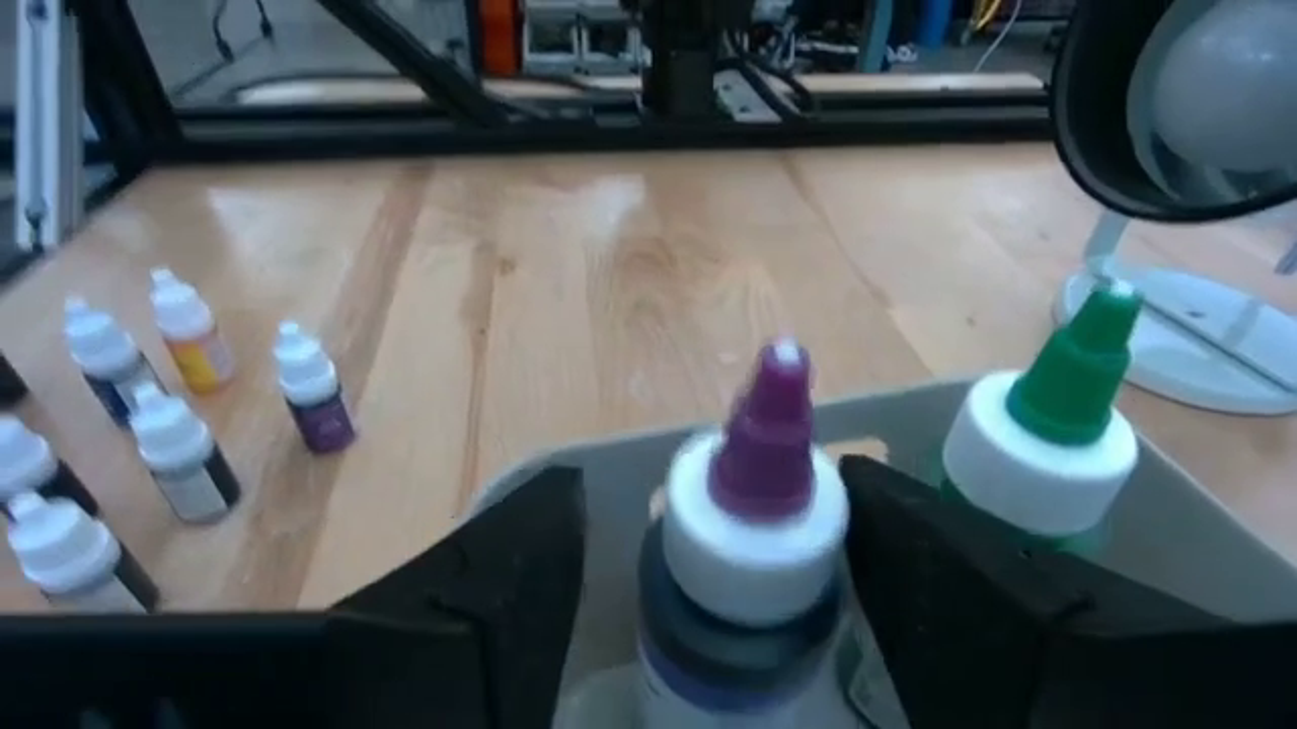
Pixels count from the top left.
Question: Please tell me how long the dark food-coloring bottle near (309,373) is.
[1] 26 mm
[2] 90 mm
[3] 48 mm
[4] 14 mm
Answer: [3] 48 mm

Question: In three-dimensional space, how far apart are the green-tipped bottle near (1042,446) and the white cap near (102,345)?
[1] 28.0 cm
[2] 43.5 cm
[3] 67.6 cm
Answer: [1] 28.0 cm

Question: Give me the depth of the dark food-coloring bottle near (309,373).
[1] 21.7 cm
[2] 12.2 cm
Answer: [1] 21.7 cm

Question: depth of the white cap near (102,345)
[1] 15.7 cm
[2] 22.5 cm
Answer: [2] 22.5 cm

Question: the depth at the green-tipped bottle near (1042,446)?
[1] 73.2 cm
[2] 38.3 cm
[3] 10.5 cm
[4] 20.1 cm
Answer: [3] 10.5 cm

